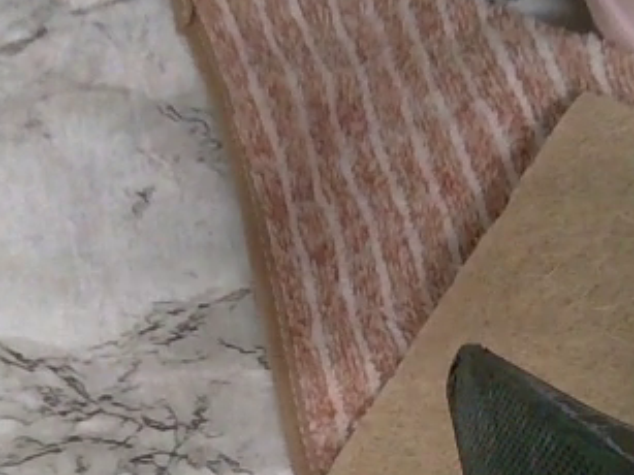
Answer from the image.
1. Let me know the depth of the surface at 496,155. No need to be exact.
0.27 m or so.
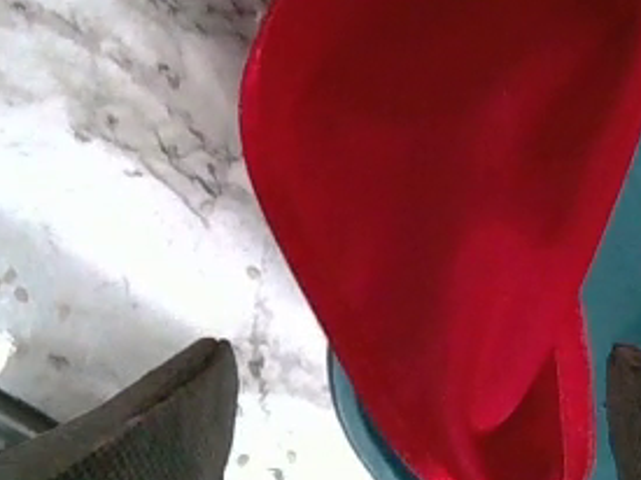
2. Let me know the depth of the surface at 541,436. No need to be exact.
0.21 m or so.
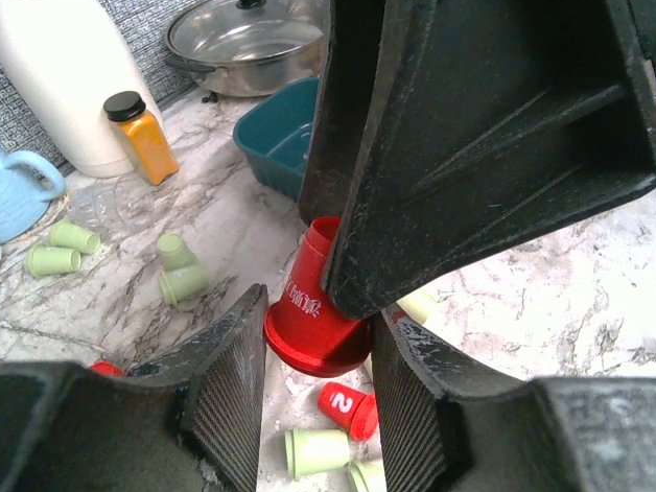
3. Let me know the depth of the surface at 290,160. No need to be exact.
0.52 m or so.
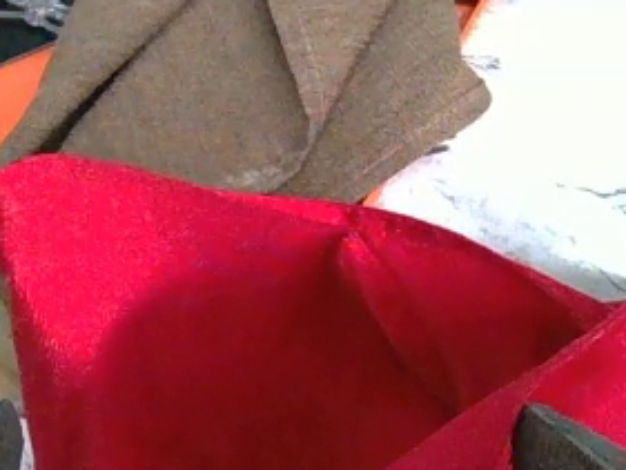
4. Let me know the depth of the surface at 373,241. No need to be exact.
0.23 m or so.
